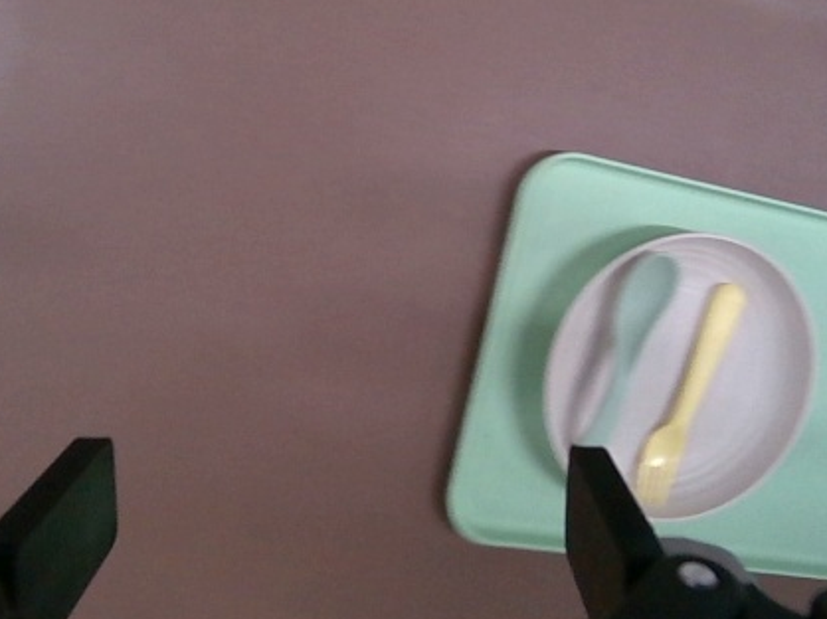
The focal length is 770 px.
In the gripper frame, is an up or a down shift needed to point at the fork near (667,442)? down
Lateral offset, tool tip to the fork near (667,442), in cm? 19.7 centimetres right
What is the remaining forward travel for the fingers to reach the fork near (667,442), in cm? 34.1 centimetres
